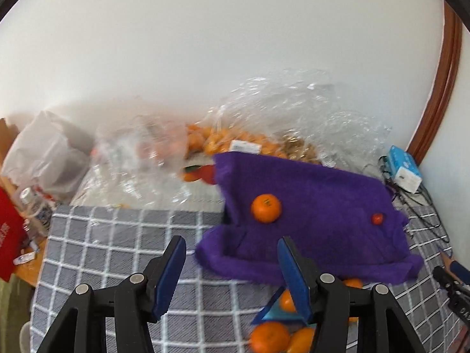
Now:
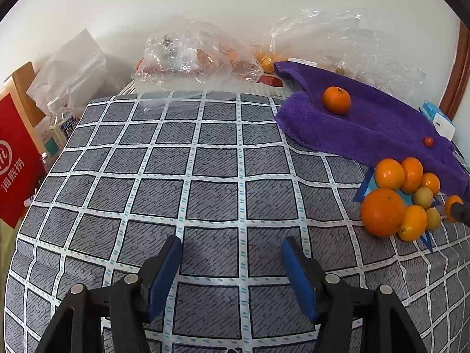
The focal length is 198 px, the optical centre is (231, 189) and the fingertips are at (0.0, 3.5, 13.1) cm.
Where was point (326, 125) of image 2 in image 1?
[239, 261]
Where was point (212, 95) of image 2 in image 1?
[148, 216]
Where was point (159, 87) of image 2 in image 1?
[106, 203]
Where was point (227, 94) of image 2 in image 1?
[161, 213]
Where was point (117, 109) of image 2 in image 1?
[76, 226]
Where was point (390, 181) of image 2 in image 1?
[289, 308]
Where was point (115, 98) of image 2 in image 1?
[74, 212]
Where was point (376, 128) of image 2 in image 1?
[314, 224]
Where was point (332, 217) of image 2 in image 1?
[227, 339]
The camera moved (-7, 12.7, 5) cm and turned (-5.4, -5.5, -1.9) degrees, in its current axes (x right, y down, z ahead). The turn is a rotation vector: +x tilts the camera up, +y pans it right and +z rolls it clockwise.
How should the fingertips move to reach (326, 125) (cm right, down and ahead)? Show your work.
Same point in image 1: (239, 261)
Lens distortion: too large to triangulate
Depth ≈ 16.5 cm
Right of the camera ≈ 9.0 cm
Down from the camera ≈ -6.0 cm
From the fingertips = (right, down, depth) − fingertips = (9.0, -6.0, 16.5) − (0.0, 3.5, 13.1) = (9.0, -9.5, 3.4) cm
Would closing now pinch that exact spot? no
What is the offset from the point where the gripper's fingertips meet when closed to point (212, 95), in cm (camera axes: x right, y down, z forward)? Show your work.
Same point in image 1: (148, 216)
Lens distortion: too large to triangulate
Depth ≈ 22.6 cm
Right of the camera ≈ -2.4 cm
Down from the camera ≈ -11.7 cm
From the fingertips = (right, down, depth) − fingertips = (-2.4, -11.7, 22.6) − (0.0, 3.5, 13.1) = (-2.4, -15.2, 9.5) cm
Would closing now pinch that exact spot? no
